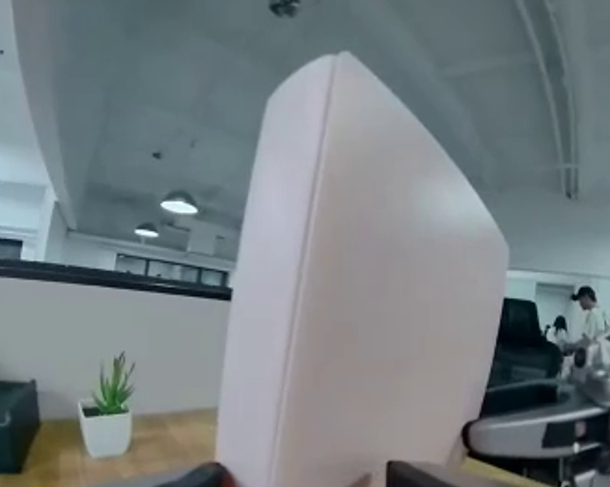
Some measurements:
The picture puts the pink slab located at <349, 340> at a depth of 7.8 cm.
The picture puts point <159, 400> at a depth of 43.1 cm.
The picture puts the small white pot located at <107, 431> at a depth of 26.6 cm.
